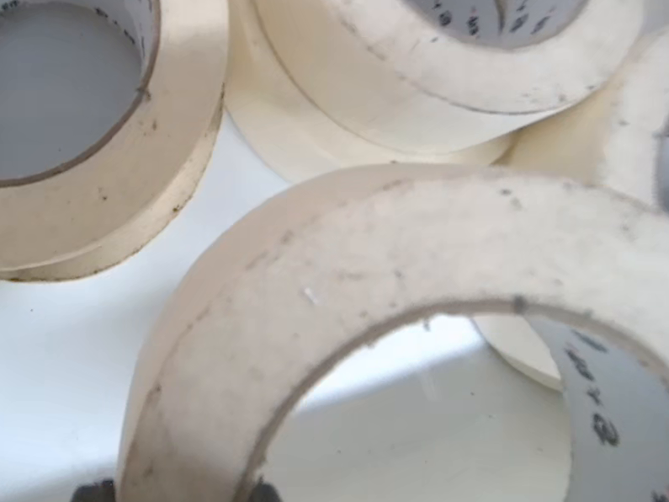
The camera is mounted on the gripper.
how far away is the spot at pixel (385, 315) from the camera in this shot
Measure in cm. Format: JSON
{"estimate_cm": 9.2}
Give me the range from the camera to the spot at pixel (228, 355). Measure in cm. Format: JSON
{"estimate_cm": 8.5}
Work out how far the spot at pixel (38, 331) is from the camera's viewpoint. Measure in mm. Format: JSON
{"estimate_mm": 182}
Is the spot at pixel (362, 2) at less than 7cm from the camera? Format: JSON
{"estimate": false}
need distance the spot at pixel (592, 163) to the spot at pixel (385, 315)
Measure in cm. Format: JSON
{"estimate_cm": 11.8}
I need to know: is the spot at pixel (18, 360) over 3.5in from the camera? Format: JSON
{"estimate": true}
